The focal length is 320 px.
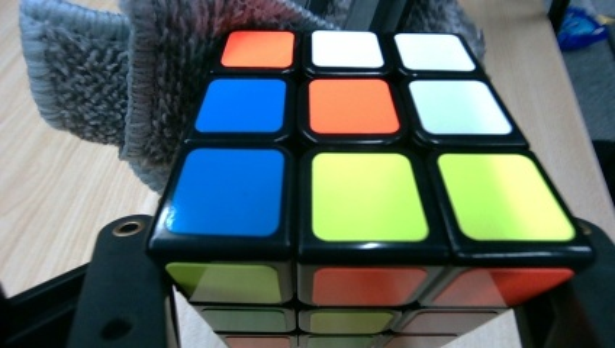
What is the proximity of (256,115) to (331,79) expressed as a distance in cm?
2.2

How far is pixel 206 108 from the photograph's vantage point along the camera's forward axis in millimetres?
69

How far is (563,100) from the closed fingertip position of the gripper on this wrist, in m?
0.181

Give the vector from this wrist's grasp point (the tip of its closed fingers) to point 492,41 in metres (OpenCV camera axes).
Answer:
(0.127, -0.104, 0.117)

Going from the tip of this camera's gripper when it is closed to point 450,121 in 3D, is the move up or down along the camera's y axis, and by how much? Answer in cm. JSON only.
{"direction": "up", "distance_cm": 1.8}

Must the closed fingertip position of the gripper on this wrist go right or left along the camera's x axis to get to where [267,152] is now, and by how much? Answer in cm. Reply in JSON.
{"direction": "left", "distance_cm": 1.8}

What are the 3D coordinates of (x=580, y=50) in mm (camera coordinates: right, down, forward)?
(982, -441, 1114)

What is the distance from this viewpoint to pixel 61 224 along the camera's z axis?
7.62 inches

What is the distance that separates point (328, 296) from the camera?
64 millimetres

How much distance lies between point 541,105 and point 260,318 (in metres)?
0.214

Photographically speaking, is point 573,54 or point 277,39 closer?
point 277,39

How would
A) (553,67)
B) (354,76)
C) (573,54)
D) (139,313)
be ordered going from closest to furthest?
1. (139,313)
2. (354,76)
3. (553,67)
4. (573,54)

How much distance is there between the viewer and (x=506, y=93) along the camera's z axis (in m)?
0.204

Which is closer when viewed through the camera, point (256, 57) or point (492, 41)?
point (256, 57)

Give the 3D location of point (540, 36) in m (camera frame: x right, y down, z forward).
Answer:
(0.171, -0.099, 0.227)

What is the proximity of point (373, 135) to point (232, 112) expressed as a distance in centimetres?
3.1

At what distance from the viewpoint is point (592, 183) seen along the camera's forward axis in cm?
16.7

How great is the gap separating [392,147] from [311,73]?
2.8cm

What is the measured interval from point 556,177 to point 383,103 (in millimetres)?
159

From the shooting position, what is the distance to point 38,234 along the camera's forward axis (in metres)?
0.192

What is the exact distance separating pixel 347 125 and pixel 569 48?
1.460 m

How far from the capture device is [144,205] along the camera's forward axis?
0.635 ft

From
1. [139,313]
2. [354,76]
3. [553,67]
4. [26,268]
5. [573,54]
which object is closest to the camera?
[139,313]

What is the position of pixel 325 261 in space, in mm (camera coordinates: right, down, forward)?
(3, 15, 52)

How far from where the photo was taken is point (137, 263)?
64mm

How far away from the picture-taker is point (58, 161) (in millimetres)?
220

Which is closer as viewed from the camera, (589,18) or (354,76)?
(354,76)
